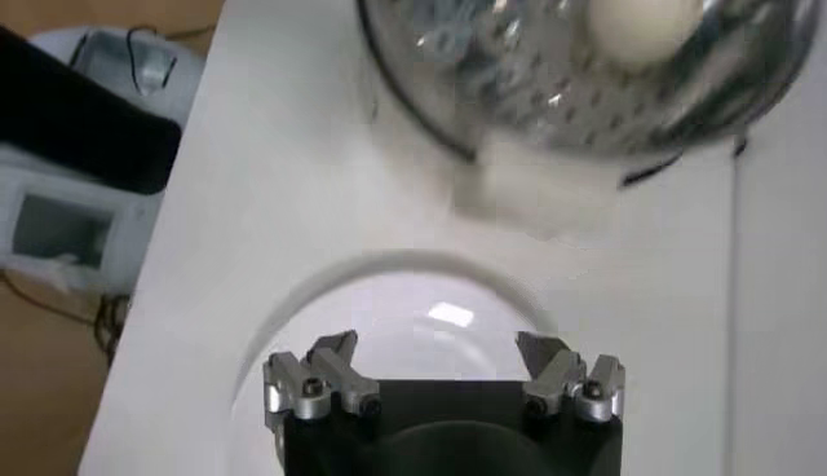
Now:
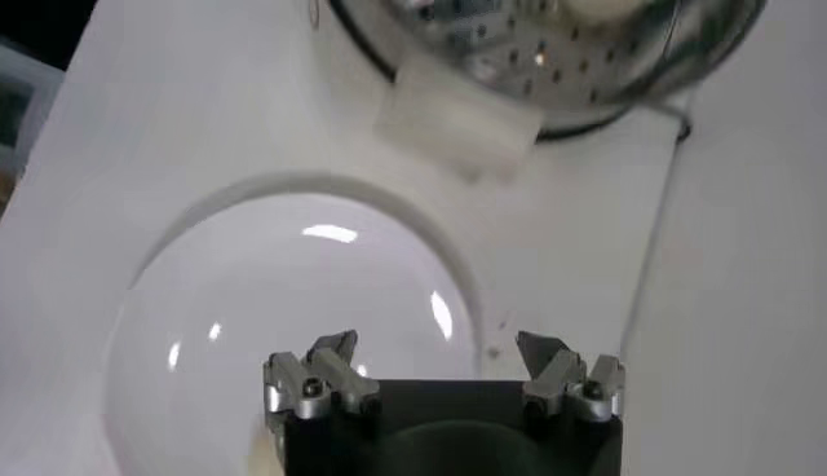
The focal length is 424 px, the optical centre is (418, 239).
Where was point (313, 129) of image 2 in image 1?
[388, 210]
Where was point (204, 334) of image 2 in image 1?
hidden
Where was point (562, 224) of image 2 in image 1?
[647, 264]
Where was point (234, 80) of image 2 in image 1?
[310, 177]
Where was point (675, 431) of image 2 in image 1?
out of view
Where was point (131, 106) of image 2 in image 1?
[220, 216]
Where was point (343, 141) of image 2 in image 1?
[417, 217]
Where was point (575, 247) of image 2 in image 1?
[665, 286]
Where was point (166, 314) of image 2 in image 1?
hidden
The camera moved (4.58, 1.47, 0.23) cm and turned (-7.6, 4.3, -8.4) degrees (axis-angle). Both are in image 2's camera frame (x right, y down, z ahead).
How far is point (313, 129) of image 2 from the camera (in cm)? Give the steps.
Same point in image 1: (388, 210)
Lens distortion: small
Without the rotation = (388, 210) rotated by (7.6, -4.3, 8.4) degrees = (364, 146)
Disparity in x = 364 - 313 = 51 px
Pixels from centre = 364 - 418 = -54 px
Depth = (focal length × move right - pixels from centre × move ahead) / disparity = (424 × 4.58 - (-54) × 0.23) / 51 = (1941.92 - (-12.42)) / 51 = 1954.34 / 51 = 38.3 cm
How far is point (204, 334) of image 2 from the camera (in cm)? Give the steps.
Same point in image 1: hidden, so can't triangulate
Estimated depth ≈ 35.5 cm
